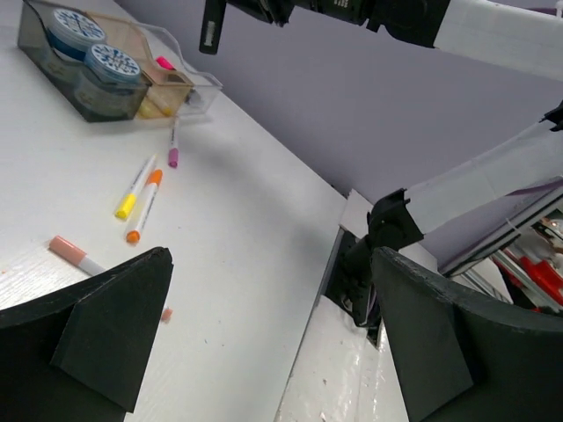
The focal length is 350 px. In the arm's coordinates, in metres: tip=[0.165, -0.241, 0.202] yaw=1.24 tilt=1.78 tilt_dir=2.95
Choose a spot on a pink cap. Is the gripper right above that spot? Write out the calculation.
Pink cap: pixel (172, 154)
Going straight down, the gripper lands at: (123, 421)
Gap right in the picture ≈ -0.060 m, ignoring height (the point only appears right of the landing spot because of the viewpoint)
Gap up in the picture ≈ 0.335 m
Picture right, in the arm's axes = (cos(yaw), sin(yaw)) = (cos(1.24), sin(1.24)) = (0.325, 0.946)
Picture up, in the arm's axes = (-sin(yaw), cos(yaw)) = (-0.946, 0.325)
Move = gap right * picture right + gap up * picture up = -0.060 * (0.325, 0.946) + 0.335 * (-0.946, 0.325) = (-0.336, 0.052) m
Goal = tip + move = (0.165, -0.241) + (-0.336, 0.052) = (-0.171, -0.189) m
Length of the move = sqrt((-0.336)^2 + 0.052^2) = 0.340 m
Lined up (within 0.02 m)? 0.340 >= 0.02, so no
